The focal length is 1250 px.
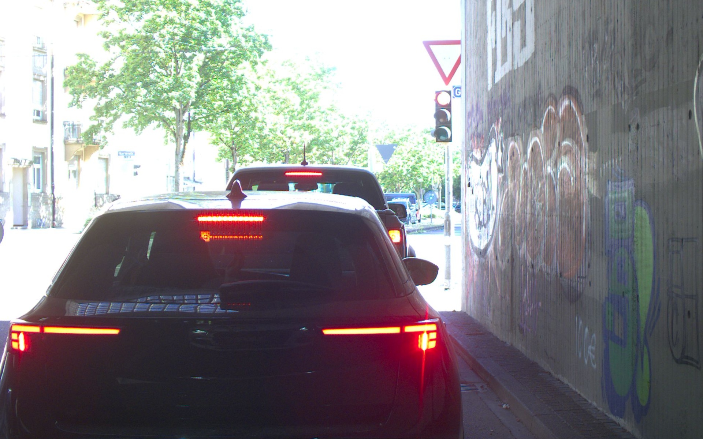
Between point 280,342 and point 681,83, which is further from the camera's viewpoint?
point 681,83

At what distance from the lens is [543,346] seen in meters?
10.8

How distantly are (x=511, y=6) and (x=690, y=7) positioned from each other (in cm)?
623

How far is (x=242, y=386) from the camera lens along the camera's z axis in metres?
4.28

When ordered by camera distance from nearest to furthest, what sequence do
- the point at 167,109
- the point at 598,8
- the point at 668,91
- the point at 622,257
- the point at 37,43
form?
the point at 668,91 < the point at 622,257 < the point at 598,8 < the point at 167,109 < the point at 37,43

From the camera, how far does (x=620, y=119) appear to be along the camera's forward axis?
7.96 meters

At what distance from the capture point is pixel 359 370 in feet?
13.9

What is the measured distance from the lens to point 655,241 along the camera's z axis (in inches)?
280

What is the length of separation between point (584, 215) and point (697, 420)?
2.98 m

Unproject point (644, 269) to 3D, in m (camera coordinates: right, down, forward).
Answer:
(1.73, 0.32, 7.35)

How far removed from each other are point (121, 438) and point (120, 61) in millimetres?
57354

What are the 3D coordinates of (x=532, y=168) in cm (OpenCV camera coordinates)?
(166, -42, 1136)

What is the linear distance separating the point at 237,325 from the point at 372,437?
0.63 m

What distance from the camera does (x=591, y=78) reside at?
28.9 ft

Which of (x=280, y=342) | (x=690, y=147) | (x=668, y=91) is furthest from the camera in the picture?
(x=668, y=91)

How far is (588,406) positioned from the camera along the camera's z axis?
8.68 meters

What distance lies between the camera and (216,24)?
54.4 metres

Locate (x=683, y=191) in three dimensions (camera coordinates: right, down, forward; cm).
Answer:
(177, -12, 662)

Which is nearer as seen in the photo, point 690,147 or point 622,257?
point 690,147

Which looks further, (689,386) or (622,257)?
(622,257)

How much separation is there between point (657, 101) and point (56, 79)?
55559 millimetres

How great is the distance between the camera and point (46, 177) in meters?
59.2

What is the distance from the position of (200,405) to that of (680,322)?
321cm
